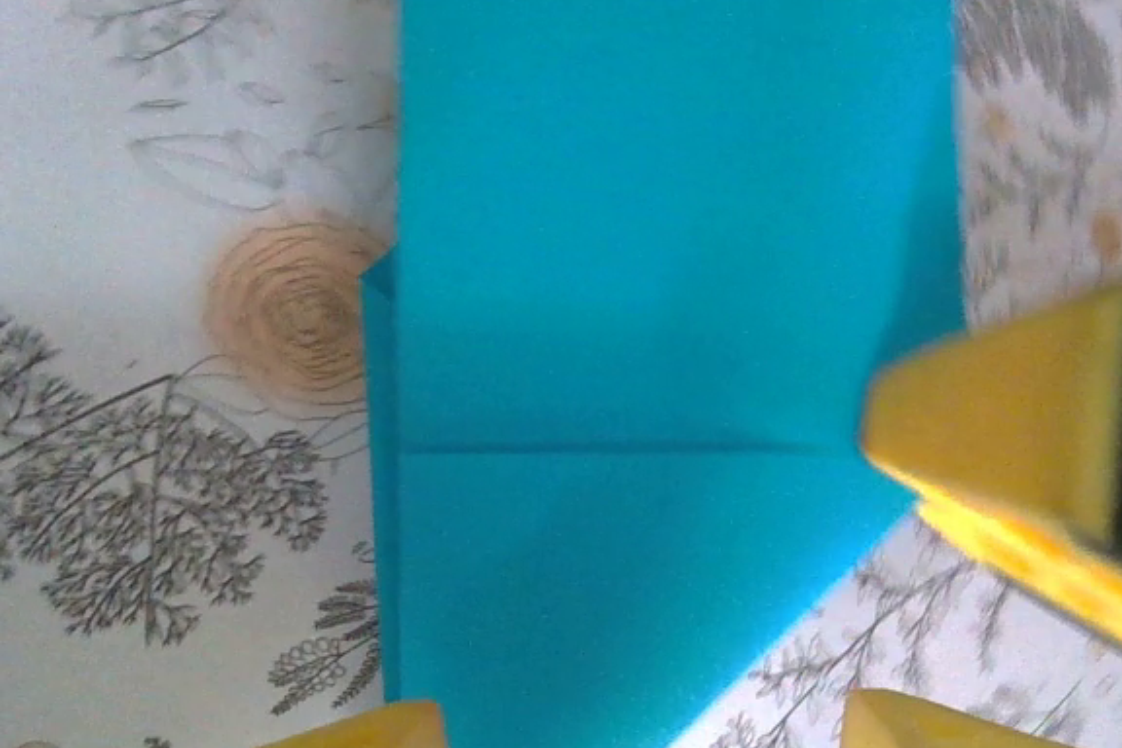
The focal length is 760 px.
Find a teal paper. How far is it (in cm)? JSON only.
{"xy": [676, 205], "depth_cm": 13.0}
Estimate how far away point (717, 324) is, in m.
0.128
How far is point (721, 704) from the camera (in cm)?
18.0
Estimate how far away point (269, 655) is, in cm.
13.9
